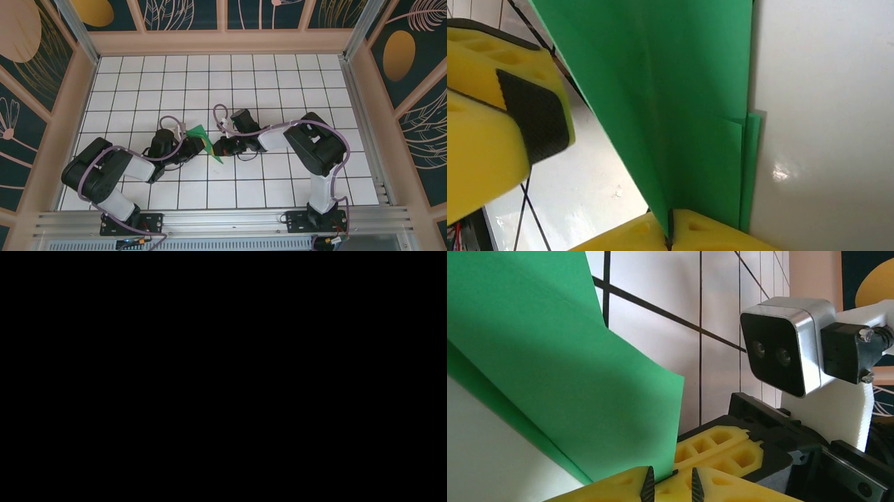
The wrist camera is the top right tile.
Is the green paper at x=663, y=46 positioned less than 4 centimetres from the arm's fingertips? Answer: No
